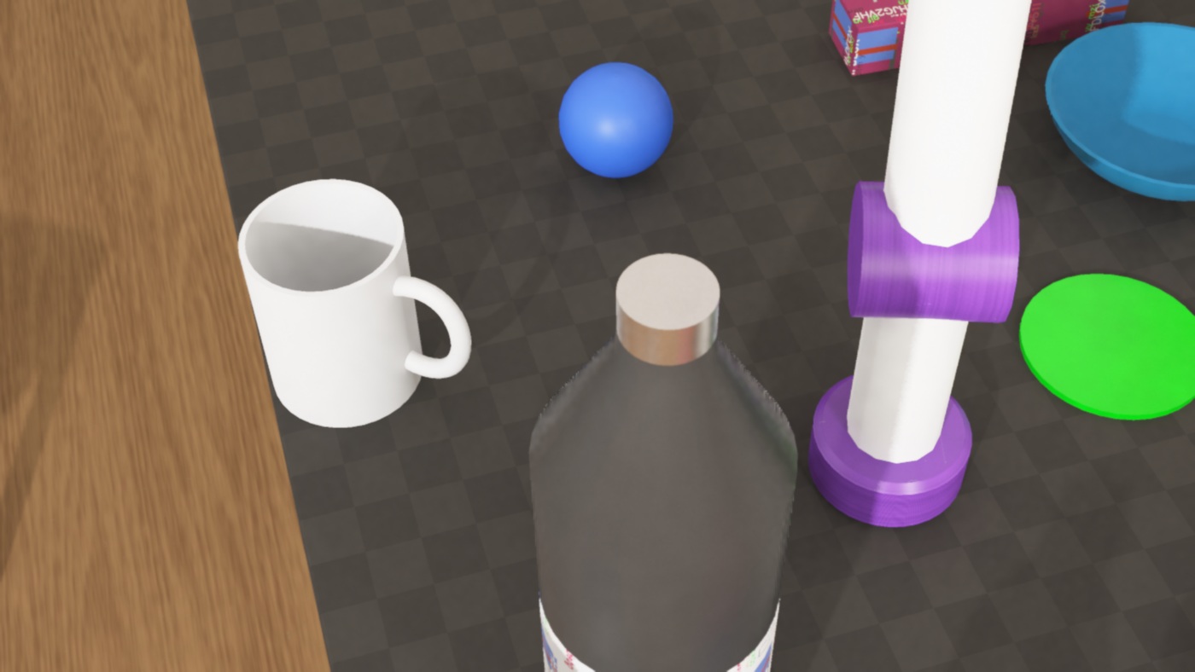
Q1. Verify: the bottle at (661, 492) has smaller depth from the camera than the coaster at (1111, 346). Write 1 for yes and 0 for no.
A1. 1

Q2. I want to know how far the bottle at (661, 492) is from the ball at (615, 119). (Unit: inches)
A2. 17.5 inches.

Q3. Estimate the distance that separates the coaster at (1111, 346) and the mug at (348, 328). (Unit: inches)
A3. 15.9 inches.

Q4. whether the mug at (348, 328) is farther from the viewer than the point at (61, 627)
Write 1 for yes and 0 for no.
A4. 0

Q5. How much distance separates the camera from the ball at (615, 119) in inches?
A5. 35.1 inches.

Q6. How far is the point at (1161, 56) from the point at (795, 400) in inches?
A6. 13.7 inches.

